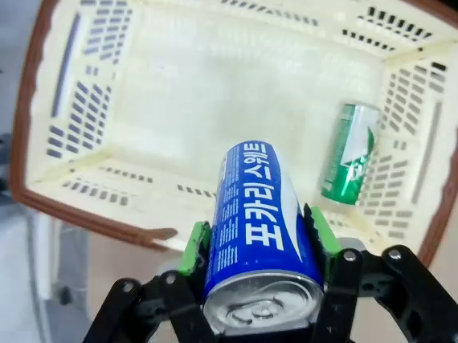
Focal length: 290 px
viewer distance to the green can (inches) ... 13.8
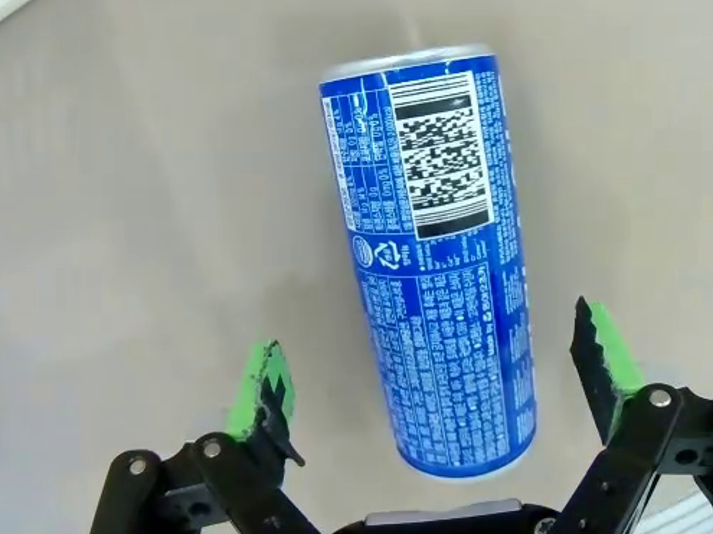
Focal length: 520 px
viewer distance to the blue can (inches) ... 5.3
